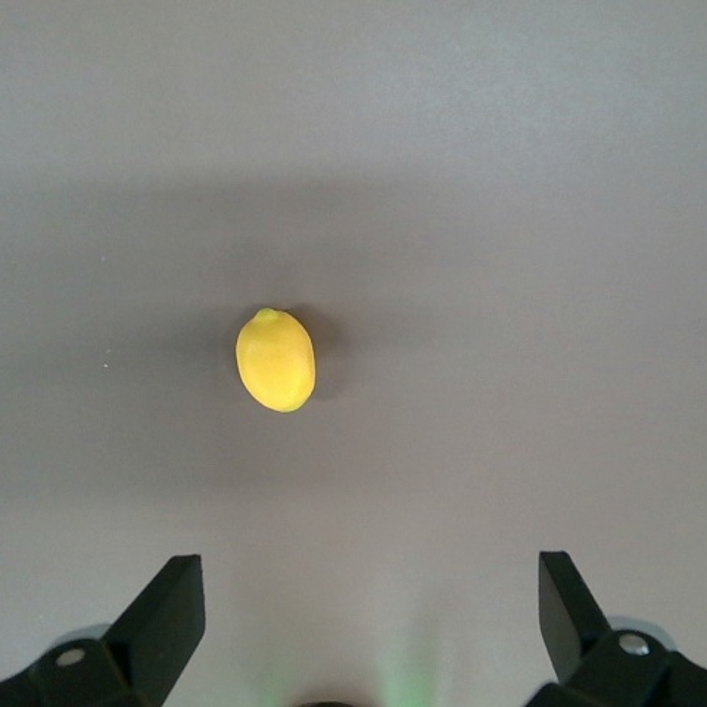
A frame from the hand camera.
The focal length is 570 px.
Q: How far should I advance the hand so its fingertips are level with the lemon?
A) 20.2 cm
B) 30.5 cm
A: B)
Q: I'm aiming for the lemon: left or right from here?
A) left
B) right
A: A)
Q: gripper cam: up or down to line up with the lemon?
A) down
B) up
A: B)
